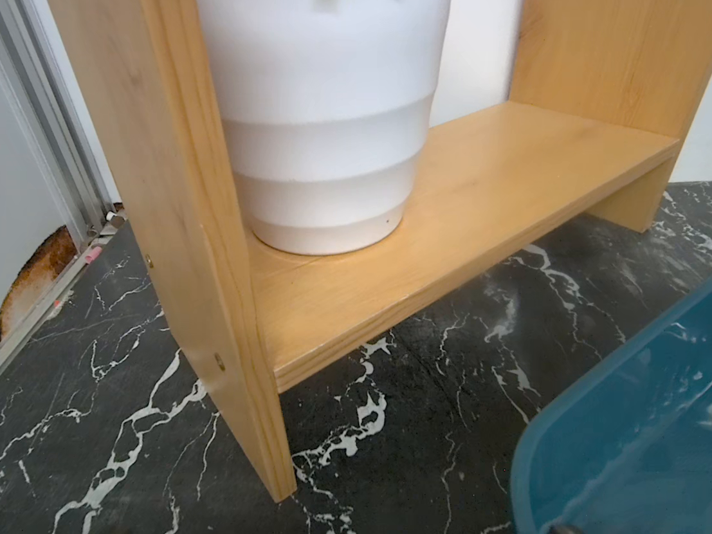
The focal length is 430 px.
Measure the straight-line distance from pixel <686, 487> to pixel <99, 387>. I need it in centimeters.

Straight line: 32.2 cm.

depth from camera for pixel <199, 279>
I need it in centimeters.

It's about 15.0 cm away.

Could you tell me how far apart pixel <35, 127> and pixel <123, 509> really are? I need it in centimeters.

Around 38.4 cm, point to point.

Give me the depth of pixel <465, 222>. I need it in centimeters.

25.6 cm.

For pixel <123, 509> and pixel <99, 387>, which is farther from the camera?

It would be pixel <99, 387>.

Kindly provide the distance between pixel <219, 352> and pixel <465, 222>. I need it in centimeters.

They're about 15.6 cm apart.

